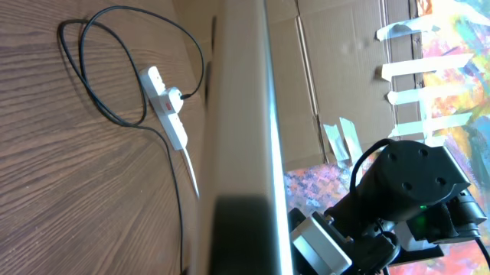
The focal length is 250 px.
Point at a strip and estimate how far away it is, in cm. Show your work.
Position in the image: (445, 62)
Opposite edges: (381, 73), (469, 59)
Apparent size = √((469 − 381)² + (73 − 59)²) = 89 px
Physical size ≈ 33.3 cm
Depth = focal length × physical size ÷ apparent size = 250 × 33.3 ÷ 89 = 93.5 cm
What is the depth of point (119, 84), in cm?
44.7
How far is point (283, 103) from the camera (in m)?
1.009
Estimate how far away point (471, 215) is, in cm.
24.6
